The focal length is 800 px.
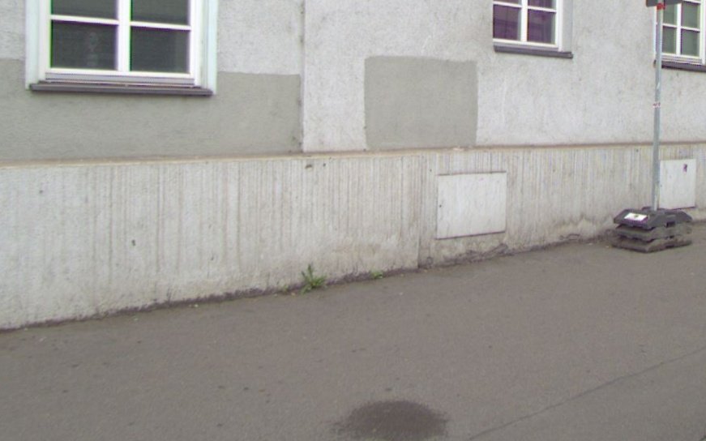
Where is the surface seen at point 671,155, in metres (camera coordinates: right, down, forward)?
(3.52, -0.67, 8.57)

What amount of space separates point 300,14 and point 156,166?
1.56 metres

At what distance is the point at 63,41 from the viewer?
519 cm

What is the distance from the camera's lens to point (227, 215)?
565cm

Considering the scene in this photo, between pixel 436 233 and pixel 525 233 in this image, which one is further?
pixel 525 233

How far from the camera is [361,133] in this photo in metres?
6.36

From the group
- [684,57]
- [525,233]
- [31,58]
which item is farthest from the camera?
[684,57]

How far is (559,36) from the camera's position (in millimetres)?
7739

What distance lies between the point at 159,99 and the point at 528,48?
11.4ft

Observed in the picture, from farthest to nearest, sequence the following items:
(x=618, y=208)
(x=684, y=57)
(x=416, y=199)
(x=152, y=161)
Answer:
(x=684, y=57) > (x=618, y=208) > (x=416, y=199) > (x=152, y=161)

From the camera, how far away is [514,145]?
7.18 meters

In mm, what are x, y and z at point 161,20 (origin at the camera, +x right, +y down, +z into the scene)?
(-1294, -1316, 5518)

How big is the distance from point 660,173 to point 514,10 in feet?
6.91

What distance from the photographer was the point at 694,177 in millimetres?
8887

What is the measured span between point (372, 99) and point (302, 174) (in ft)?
2.93

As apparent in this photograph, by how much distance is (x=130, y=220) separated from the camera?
17.3 feet

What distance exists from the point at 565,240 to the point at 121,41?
4456 mm

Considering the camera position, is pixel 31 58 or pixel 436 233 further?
pixel 436 233

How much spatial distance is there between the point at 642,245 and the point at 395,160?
2729 mm

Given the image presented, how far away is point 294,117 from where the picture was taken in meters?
6.02

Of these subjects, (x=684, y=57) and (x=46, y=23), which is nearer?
(x=46, y=23)

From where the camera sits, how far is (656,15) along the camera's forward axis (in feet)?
26.0

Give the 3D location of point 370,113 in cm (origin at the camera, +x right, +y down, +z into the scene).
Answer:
(15, -82, 639)
